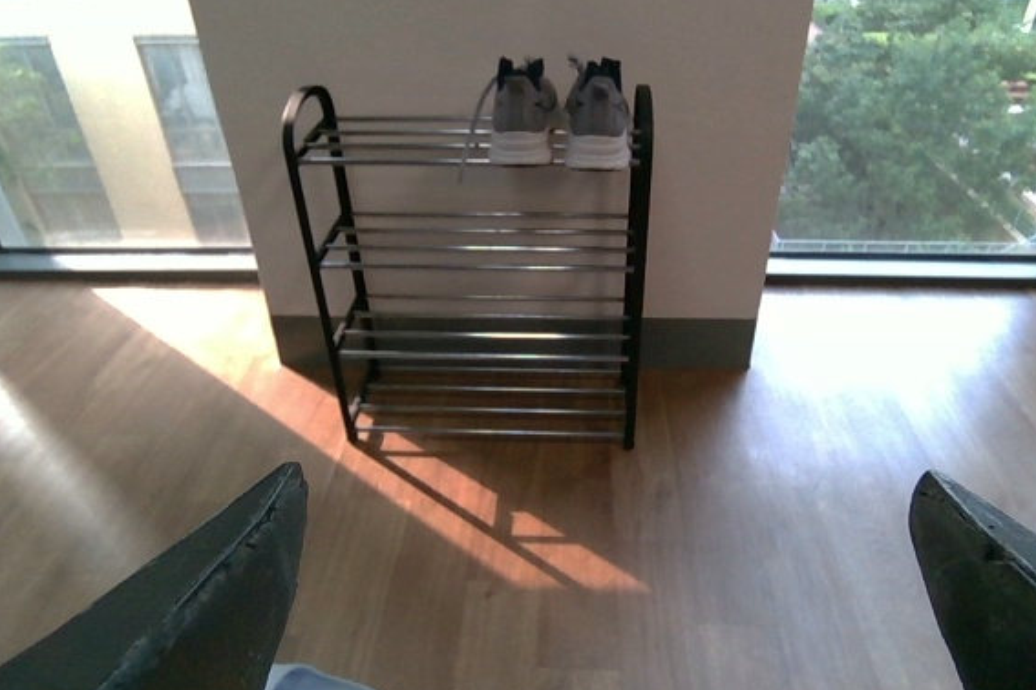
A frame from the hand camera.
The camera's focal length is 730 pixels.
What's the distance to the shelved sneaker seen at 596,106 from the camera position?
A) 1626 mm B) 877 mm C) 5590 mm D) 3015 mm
B
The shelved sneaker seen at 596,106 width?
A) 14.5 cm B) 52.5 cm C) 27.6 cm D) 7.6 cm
D
